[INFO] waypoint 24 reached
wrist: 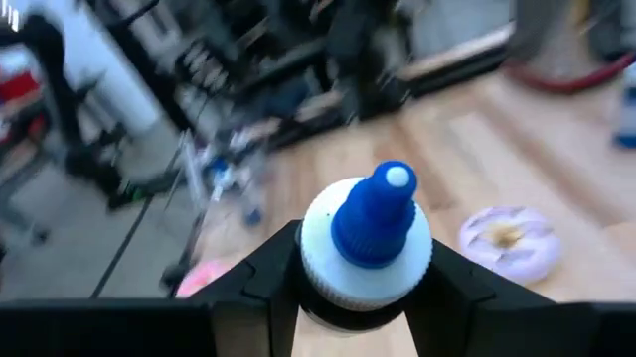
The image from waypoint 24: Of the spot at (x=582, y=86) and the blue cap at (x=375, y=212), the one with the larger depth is the spot at (x=582, y=86).
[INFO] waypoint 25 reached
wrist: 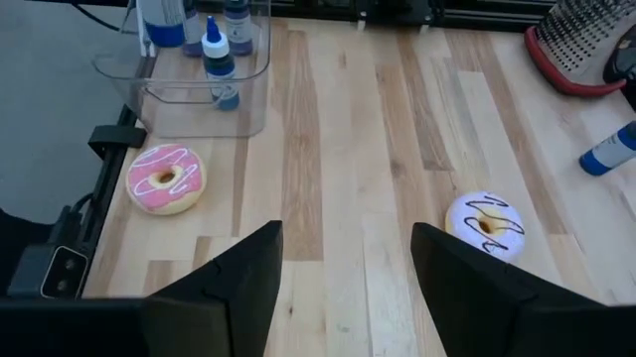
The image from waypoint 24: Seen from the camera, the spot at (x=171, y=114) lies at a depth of 61.5 cm.
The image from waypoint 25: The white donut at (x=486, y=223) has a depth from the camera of 35.0 cm.
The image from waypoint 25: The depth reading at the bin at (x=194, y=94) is 32.8 cm.
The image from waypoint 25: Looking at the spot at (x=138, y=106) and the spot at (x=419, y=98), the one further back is the spot at (x=419, y=98).
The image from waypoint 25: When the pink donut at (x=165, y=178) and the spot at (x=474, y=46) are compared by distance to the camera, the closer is the pink donut at (x=165, y=178).
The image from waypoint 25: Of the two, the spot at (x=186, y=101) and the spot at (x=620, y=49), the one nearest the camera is the spot at (x=186, y=101).
